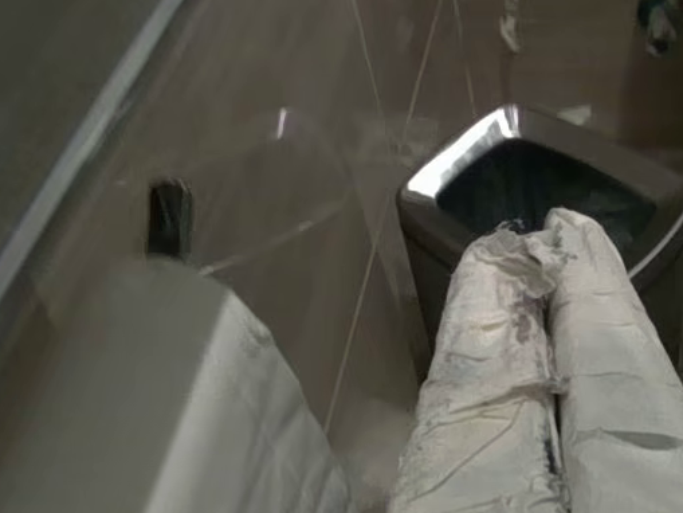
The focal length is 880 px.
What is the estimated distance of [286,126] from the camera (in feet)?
1.829

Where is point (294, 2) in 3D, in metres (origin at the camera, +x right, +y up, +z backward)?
(-0.026, 0.160, -0.565)

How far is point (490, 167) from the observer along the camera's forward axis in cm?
78.1

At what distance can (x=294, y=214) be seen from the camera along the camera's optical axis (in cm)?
56.9

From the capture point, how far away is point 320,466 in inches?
12.78

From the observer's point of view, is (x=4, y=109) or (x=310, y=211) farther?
(x=310, y=211)

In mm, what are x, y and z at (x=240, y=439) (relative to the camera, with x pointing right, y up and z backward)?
(-29, -55, -265)

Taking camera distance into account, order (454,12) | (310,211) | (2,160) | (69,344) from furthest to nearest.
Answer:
(454,12) > (310,211) > (69,344) > (2,160)

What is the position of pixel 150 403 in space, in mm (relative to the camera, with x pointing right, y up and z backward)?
(-50, -39, -242)

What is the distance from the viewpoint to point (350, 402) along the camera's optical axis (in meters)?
0.680

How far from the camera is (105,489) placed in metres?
0.223

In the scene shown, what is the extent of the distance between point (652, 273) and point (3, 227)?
566mm

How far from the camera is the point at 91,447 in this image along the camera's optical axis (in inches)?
9.09

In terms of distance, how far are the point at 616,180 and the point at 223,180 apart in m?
0.387

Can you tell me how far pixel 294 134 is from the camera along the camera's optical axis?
568mm

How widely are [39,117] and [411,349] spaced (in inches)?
27.96

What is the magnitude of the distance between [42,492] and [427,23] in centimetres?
80.0

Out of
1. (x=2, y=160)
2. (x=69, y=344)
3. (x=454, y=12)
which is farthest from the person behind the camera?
(x=454, y=12)

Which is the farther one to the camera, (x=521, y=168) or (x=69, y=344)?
(x=521, y=168)

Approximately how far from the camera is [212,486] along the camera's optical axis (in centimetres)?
24.8

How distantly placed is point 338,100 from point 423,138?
0.287 meters

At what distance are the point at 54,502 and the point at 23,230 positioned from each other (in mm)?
91
